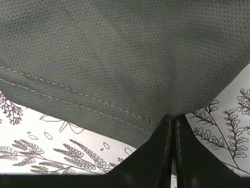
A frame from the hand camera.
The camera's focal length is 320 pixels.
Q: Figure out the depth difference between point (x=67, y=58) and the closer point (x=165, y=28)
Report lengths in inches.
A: 0.9 inches
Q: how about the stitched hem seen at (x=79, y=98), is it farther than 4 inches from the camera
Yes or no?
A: yes
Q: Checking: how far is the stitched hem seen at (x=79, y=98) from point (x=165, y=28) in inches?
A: 2.3 inches
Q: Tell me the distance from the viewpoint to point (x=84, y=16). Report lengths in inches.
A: 5.7 inches
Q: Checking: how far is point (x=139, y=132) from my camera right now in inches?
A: 6.2 inches
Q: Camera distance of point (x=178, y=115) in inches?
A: 5.5 inches
